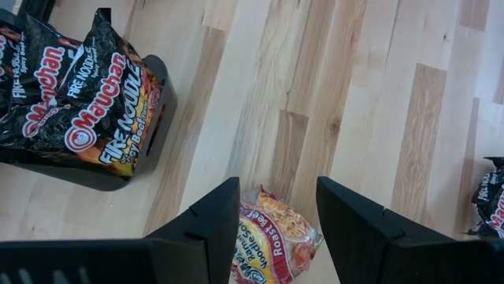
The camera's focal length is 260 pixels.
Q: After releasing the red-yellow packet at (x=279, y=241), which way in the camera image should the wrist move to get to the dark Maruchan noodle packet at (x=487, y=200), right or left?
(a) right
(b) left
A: (a)
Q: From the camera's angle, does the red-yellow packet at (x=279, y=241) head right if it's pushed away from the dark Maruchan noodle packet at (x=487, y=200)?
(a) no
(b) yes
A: (a)
